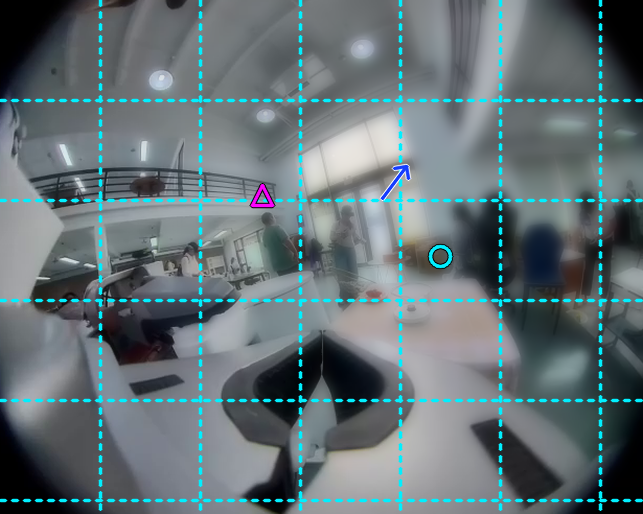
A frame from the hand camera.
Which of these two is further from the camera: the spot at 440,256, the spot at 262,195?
the spot at 262,195

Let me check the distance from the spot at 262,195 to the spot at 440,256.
19 ft

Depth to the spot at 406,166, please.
12 ft

